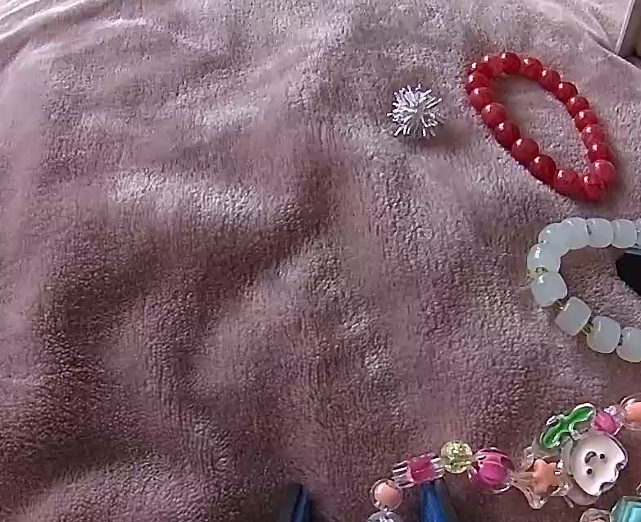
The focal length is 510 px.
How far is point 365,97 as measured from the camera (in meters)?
0.18

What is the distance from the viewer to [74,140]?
6.66 inches

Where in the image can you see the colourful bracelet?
(534,502)

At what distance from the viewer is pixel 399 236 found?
0.473 feet

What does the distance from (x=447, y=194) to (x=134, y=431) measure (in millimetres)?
113

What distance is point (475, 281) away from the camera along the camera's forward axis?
0.450 ft

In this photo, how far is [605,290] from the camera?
5.43 inches

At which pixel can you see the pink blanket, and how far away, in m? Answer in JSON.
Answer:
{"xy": [156, 264], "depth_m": 0.139}

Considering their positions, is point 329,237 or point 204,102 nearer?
point 329,237

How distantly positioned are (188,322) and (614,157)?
16.3 centimetres

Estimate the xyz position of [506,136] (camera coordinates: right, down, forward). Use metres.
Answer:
(0.066, -0.048, 0.172)

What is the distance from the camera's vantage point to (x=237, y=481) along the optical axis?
0.356 ft

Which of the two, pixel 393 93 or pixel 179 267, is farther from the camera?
pixel 393 93

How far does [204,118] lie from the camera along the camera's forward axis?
172 mm

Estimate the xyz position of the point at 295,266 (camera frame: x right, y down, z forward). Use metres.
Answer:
(-0.007, 0.001, 0.139)

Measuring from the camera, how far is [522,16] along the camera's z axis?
22.1cm

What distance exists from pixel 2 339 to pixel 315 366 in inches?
3.68

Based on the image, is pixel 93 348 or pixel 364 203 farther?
pixel 364 203

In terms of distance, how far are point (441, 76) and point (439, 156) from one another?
0.05 meters
